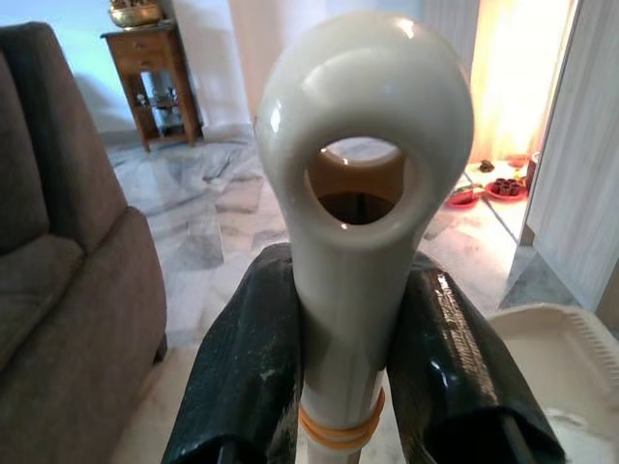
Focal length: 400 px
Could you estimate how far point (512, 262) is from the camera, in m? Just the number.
1.218
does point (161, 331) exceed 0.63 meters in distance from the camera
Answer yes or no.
Yes
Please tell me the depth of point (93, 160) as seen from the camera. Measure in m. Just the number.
0.817
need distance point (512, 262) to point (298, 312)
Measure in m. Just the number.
1.306
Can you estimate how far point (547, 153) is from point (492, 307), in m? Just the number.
0.456
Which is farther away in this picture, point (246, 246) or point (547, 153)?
point (246, 246)
